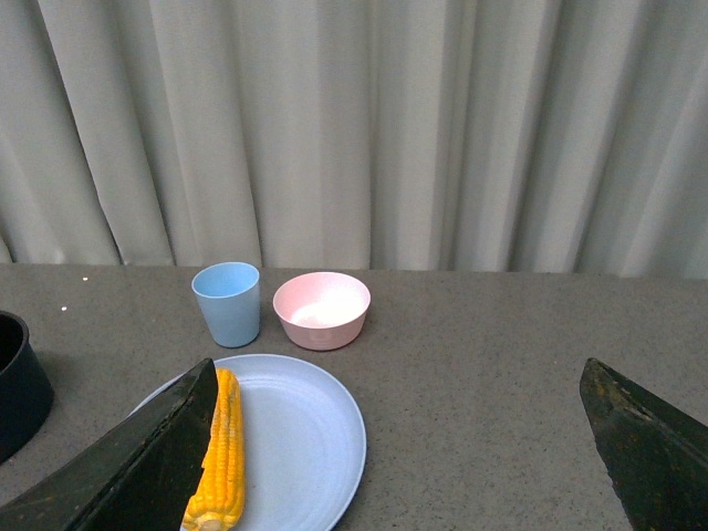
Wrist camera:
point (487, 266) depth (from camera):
28 in
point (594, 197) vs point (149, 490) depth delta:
23 in
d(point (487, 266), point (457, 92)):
11 in
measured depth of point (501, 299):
24 in
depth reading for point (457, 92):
23 in
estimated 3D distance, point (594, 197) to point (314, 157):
16 in
